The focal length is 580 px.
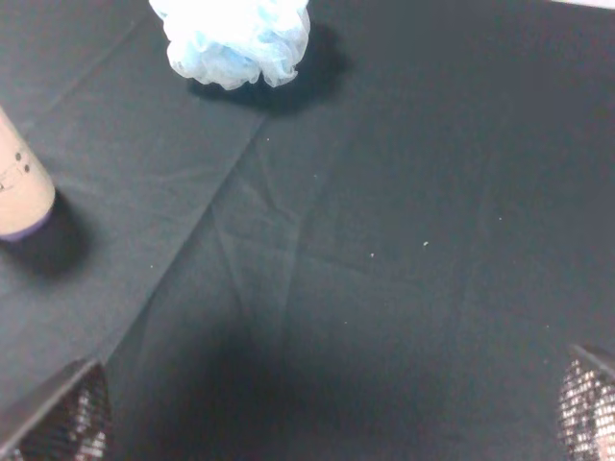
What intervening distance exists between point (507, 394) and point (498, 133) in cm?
22.6

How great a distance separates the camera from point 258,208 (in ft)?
1.512

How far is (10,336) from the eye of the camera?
0.410 metres

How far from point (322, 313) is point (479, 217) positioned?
0.141 metres

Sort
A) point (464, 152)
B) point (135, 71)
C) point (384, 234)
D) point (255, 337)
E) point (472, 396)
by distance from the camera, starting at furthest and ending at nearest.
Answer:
point (135, 71) → point (464, 152) → point (384, 234) → point (255, 337) → point (472, 396)

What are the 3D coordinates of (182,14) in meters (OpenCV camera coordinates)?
(-0.108, -0.185, 0.504)

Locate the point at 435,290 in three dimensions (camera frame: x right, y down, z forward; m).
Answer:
(0.088, 0.041, 0.406)

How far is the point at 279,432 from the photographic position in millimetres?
356

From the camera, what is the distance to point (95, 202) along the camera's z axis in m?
0.478

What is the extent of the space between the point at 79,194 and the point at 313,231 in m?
0.199

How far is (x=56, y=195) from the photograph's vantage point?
485mm

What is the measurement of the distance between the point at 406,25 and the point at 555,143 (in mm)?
200

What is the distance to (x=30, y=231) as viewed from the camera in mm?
464

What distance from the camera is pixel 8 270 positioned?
0.444 m

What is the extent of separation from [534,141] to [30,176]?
0.392 meters

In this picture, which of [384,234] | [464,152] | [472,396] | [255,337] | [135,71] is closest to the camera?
[472,396]

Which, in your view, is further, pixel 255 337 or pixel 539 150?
pixel 539 150

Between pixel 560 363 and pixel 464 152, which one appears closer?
pixel 560 363

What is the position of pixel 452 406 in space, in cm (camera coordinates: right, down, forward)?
(8.7, 10.6, 35.8)

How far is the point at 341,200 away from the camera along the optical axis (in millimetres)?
460

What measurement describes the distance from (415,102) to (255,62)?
14.6 centimetres

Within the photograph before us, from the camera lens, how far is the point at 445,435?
13.70 inches

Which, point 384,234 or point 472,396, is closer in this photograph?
point 472,396
